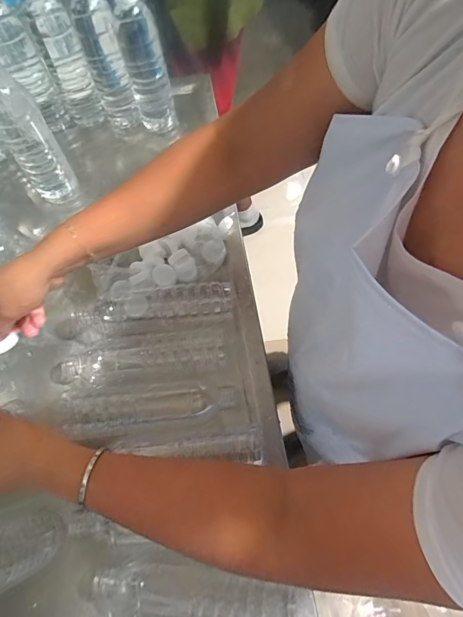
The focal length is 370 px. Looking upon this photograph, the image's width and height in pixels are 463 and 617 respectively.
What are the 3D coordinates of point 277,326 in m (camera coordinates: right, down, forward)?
(0.206, 0.080, 1.658)

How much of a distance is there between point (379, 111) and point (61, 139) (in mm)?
589

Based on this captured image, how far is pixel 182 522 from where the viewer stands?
29.6cm

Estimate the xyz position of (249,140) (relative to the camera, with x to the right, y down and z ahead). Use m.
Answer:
(0.017, -0.155, 0.341)

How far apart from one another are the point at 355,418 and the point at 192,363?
236 mm

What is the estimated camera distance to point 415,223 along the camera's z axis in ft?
0.729

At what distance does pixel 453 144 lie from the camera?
0.647 ft

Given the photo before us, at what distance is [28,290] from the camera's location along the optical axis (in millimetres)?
386

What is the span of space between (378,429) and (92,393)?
13.12 inches

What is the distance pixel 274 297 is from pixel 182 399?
123.7cm

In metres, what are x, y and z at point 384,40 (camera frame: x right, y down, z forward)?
(0.093, -0.163, 0.222)

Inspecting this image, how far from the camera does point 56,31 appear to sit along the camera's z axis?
550 mm

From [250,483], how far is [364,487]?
95 mm

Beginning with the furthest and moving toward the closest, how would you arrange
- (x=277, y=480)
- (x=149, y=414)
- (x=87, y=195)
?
(x=87, y=195) > (x=149, y=414) > (x=277, y=480)

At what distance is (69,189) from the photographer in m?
0.592

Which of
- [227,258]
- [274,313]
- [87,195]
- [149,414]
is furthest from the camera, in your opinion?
[274,313]

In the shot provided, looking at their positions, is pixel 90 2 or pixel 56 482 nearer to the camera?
pixel 56 482

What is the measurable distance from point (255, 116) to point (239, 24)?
653 mm

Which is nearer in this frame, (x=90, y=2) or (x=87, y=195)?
(x=90, y=2)

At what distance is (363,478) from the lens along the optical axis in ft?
0.836

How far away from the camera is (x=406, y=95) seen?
21.8 centimetres

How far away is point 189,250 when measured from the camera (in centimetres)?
55.5

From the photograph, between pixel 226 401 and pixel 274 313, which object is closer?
pixel 226 401
